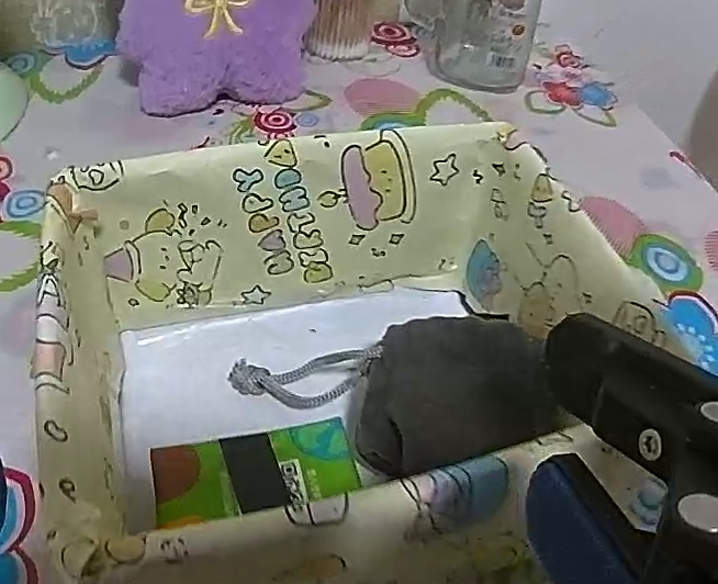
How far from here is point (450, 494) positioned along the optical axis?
16.1 centimetres

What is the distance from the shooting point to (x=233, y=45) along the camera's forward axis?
417 millimetres

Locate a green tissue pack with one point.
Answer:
(254,467)

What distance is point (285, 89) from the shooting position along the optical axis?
452mm

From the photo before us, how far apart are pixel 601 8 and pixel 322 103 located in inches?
14.72

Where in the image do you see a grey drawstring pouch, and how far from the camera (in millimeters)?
[440, 390], 244 millimeters

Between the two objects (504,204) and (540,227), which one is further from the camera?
(504,204)

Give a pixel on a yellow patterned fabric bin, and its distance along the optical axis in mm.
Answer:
[310,219], 279 mm

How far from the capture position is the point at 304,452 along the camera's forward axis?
235 mm

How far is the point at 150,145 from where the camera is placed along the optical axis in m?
0.41

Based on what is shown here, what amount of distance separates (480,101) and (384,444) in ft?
1.08

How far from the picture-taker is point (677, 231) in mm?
409

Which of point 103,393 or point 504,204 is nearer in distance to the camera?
point 103,393

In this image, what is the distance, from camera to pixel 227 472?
226 millimetres

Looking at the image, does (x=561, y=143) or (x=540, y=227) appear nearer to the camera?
(x=540, y=227)

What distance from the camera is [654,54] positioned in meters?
0.70

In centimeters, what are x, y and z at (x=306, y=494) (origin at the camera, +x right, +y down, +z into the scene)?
(-1.6, 6.9, 22.3)

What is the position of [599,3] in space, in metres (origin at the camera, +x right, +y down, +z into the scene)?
(0.263, -0.296, 0.636)

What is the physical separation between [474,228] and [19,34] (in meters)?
0.43

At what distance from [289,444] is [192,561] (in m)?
0.10
